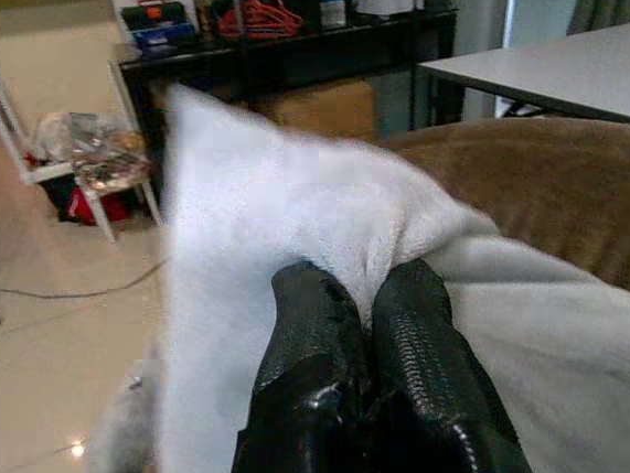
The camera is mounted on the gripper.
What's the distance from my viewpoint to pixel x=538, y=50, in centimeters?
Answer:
99.4 cm
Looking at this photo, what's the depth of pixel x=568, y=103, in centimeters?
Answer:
66.5 cm
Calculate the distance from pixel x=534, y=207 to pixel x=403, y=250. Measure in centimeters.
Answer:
52.2 cm
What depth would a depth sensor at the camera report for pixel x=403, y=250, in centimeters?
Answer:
8.6 cm
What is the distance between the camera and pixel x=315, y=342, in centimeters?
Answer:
6.4 cm
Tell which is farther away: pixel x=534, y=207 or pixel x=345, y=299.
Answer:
pixel x=534, y=207
